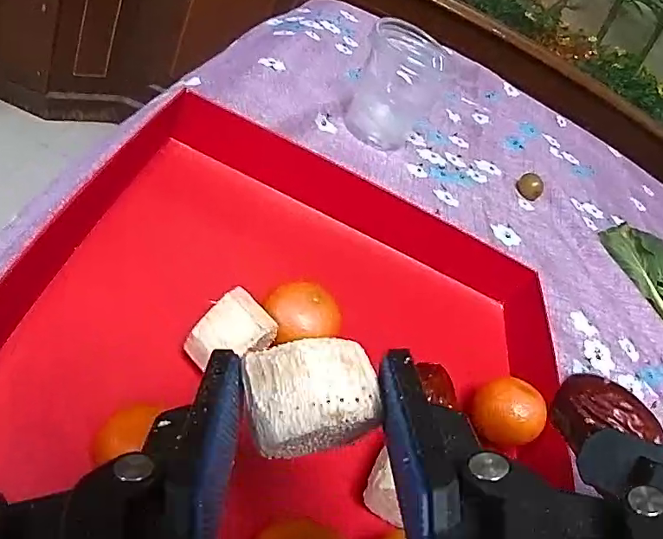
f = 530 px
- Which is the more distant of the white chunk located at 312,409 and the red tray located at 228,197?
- the red tray
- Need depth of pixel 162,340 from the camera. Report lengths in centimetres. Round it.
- 20cm
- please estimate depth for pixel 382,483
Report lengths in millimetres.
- 178mm
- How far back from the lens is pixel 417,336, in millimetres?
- 271mm
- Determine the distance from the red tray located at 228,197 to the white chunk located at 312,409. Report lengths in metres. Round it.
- 0.18m
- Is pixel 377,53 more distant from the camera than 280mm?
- yes
